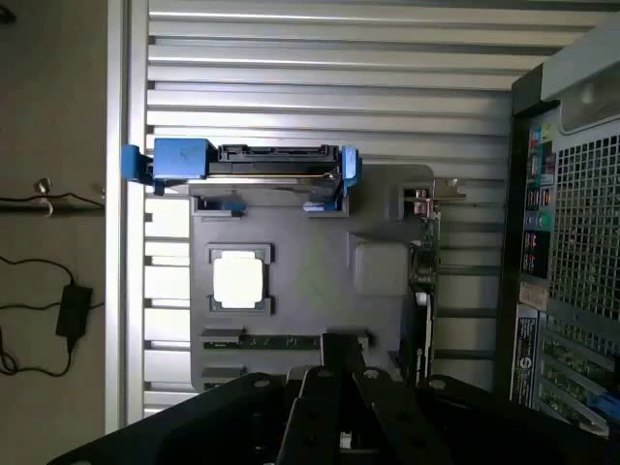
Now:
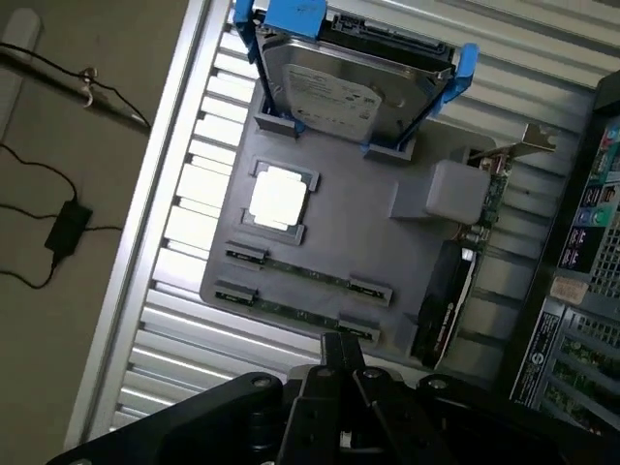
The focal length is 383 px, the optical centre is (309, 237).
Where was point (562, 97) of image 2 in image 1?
[482, 106]
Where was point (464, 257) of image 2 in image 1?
[419, 301]
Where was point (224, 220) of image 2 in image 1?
[194, 311]
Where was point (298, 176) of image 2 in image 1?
[252, 254]
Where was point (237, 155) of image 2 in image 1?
[190, 247]
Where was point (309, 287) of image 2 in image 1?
[292, 352]
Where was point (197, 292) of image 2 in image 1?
[188, 382]
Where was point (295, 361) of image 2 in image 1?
hidden
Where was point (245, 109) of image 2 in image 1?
[186, 201]
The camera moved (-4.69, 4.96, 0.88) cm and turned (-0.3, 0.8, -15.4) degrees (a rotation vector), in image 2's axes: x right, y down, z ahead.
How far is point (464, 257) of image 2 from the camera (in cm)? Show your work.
Same point in image 1: (419, 301)
Lens distortion: small
Without the rotation = (419, 301) rotated by (0.3, -0.8, 15.4) degrees = (393, 325)
Parallax in x = 393 - 464 = -71 px
Pixels from centre = 393 - 309 = 84 px
Depth = (focal length * move right - pixels from centre * move ahead) / parallax = (383 * (-4.69) - 84 * 0.88) / (-71) = (-1796.27 - 73.92) / (-71) = -1870.19 / (-71) = 26.3 cm
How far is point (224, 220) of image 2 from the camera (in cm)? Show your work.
Same point in image 1: (194, 311)
Lens distortion: small
Without the rotation = (194, 311) rotated by (0.3, -0.8, 15.4) degrees = (173, 275)
Parallax in y = 275 - 220 = 55 px
Pixels from centre = 275 - 237 = 38 px
Depth = (focal length * move down - pixels from centre * move ahead) / parallax = (383 * 4.96 - 38 * 0.88) / 55 = (1899.68 - 33.44) / 55 = 1866.24 / 55 = 33.9 cm
